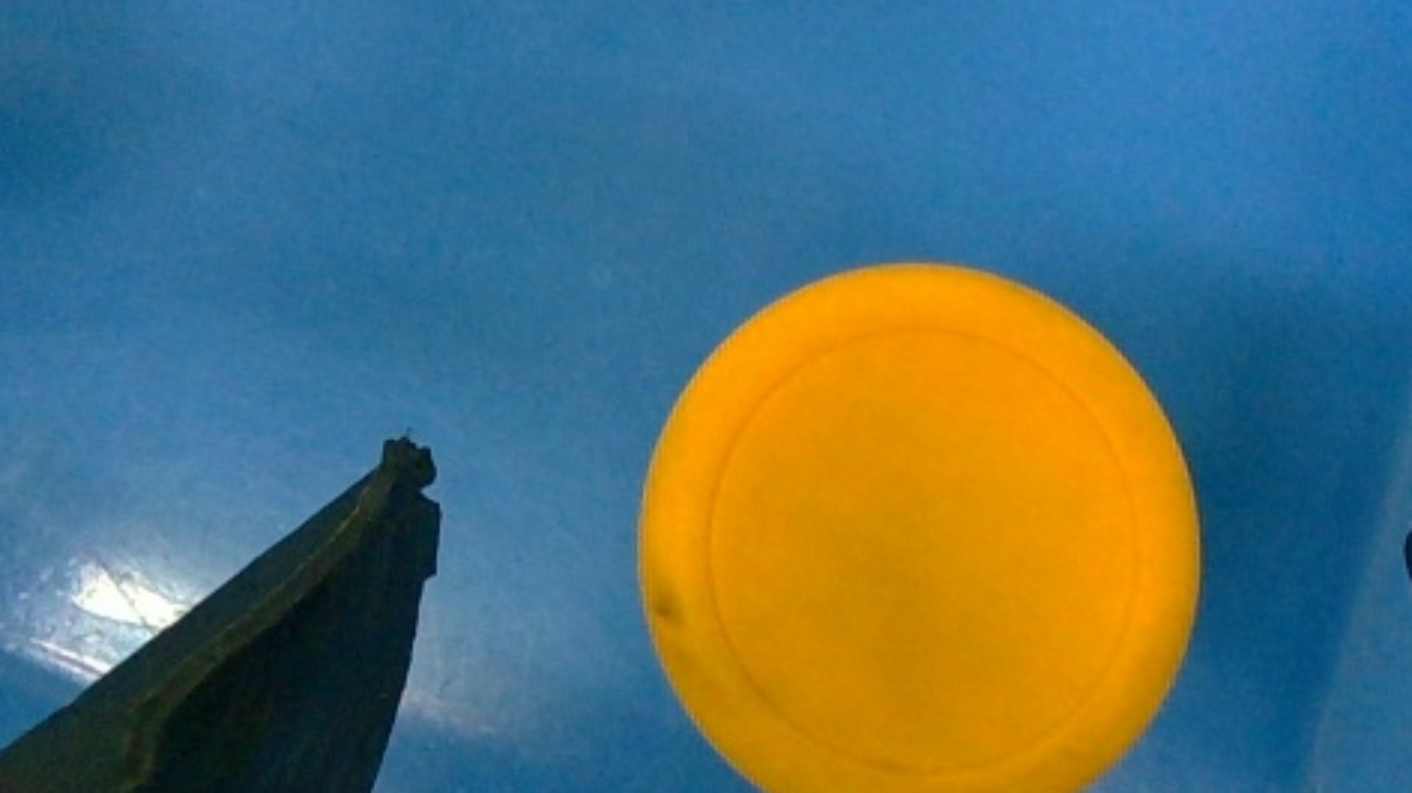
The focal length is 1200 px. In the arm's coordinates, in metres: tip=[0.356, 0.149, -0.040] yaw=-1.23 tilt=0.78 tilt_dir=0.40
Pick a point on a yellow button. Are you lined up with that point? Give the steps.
Yellow button: at (919, 546)
Spot straight below the gripper: (916, 509)
Offset right in the picture ≈ 0.000 m
Offset up in the picture ≈ -0.003 m
Picture right, in the arm's axes = (cos(yaw), sin(yaw)) = (cos(-1.23), sin(-1.23)) = (0.334, -0.942)
Picture up, in the arm's axes = (-sin(yaw), cos(yaw)) = (0.942, 0.334)
Move = offset right · picture right + offset up · picture up = 0.000 · (0.334, -0.942) + (-0.003) · (0.942, 0.334) = (-0.003, -0.001) m
Target = tip + move = (0.356, 0.149) + (-0.003, -0.001) = (0.353, 0.148) m
Distance to move = √((-0.003)² + (-0.001)²) = 0.003 m
Lined up (within 0.02 m)? 0.003 < 0.02, so yes
